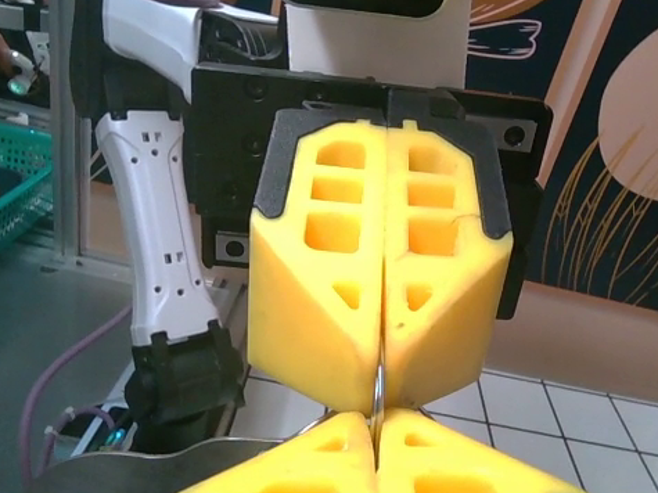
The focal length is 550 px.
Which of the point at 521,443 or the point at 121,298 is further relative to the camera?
the point at 121,298

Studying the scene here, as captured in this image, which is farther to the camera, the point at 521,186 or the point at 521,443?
the point at 521,443

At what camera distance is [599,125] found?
0.670 meters

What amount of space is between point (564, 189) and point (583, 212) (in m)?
0.047

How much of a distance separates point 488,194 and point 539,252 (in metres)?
0.699

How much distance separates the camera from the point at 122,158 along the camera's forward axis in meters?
0.460

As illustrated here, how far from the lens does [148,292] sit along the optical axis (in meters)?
0.456

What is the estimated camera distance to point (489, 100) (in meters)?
0.152

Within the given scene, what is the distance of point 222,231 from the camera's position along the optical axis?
167 mm

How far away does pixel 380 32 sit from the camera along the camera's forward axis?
0.150m

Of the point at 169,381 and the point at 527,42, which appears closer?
the point at 169,381

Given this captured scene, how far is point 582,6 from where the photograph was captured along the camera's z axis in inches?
23.99

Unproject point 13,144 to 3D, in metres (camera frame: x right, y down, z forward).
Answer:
(-0.503, -0.163, 0.898)

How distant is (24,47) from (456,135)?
129.0 cm

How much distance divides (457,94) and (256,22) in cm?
20.3

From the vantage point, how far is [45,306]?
692 millimetres

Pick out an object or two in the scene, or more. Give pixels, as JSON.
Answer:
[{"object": "keyring", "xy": [378, 392]}]

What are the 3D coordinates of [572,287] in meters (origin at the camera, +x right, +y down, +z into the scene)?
(0.355, 0.059, 0.775)
